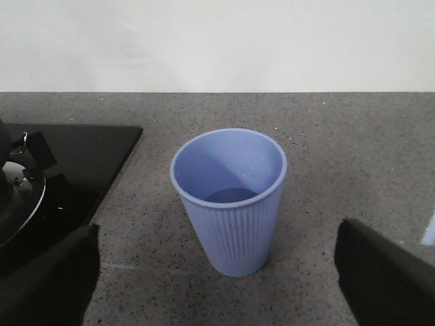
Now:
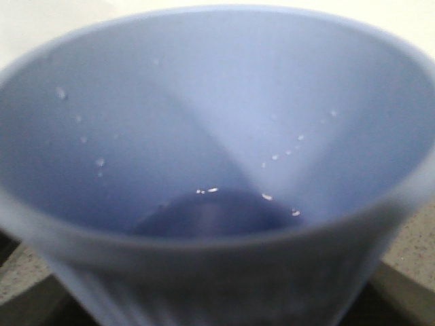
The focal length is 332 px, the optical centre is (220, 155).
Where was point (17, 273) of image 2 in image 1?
[106, 216]
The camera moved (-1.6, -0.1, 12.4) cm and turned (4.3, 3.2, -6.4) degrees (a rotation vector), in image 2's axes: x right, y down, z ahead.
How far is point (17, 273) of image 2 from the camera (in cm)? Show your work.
Match in image 1: (106, 216)
Lens distortion: small
Corrected for the turn = (106, 216) rotated by (-4.3, -3.2, 6.4) degrees = (75, 229)
Parallax in x = 75 - 17 = 58 px
Pixels from centre = 75 - 220 = -145 px
Depth = (focal length * move right - pixels from centre * move ahead) / parallax = (332 * (-1.6) - (-145) * 12.4) / 58 = (-531.2 - (-1798)) / 58 = 1266.8 / 58 = 21.8 cm
